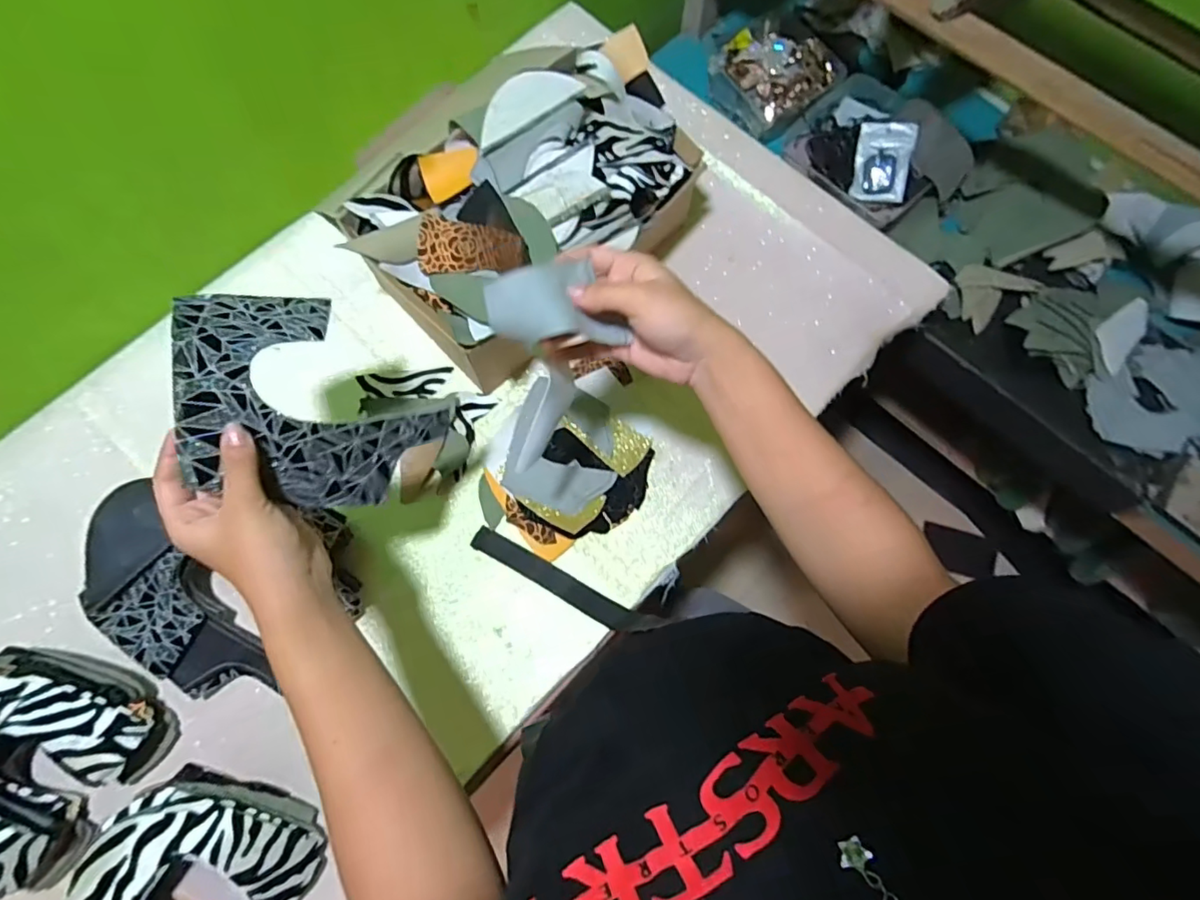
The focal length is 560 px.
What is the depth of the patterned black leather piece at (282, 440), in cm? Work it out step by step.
Endpoints: (172, 401), (453, 403)
Physical span ≈ 20.3 cm
Apparent span = √((453 - 172)² + (403 - 401)²) = 281 px
Depth = focal length × physical span / apparent span = 560 × 20.3 / 281 = 40.5 cm
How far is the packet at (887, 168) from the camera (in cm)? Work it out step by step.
Endpoints: (890, 121), (875, 203)
Physical span ≈ 11.3 cm
Apparent span = √((890 - 875)² + (203 - 121)²) = 83 px
Depth = focal length × physical span / apparent span = 560 × 11.3 / 83 = 76.2 cm
